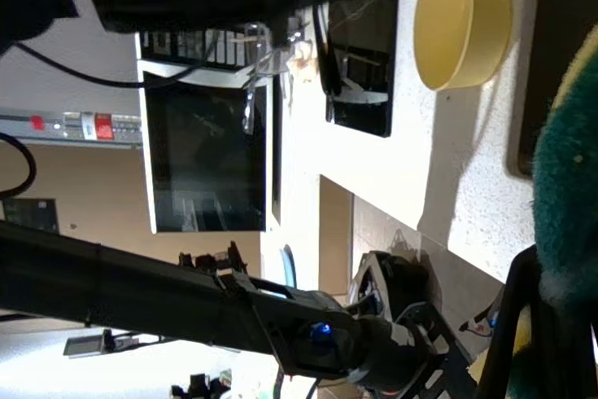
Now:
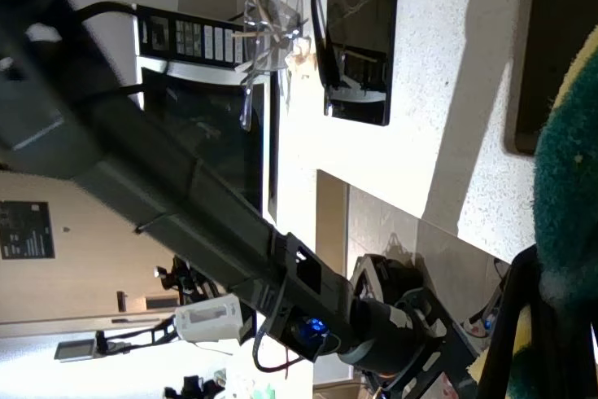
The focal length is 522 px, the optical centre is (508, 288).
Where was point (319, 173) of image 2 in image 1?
[321, 177]
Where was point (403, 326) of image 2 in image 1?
[404, 344]
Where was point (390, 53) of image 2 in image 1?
[392, 62]
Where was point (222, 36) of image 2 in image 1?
[223, 39]
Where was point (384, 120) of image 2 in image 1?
[386, 132]
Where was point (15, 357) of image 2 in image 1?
[25, 353]
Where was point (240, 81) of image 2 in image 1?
[242, 84]
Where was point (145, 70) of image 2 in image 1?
[146, 73]
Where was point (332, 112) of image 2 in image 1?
[334, 119]
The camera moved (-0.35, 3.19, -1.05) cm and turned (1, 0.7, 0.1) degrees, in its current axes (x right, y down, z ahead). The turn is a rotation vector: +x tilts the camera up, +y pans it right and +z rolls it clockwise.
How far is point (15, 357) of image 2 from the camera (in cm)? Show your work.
Match in image 1: (25, 353)
Lens distortion: too large to triangulate
Depth ≈ 260.2 cm
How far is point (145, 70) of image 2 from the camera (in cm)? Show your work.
Match in image 1: (146, 73)
Lens distortion: too large to triangulate
Depth ≈ 108.4 cm
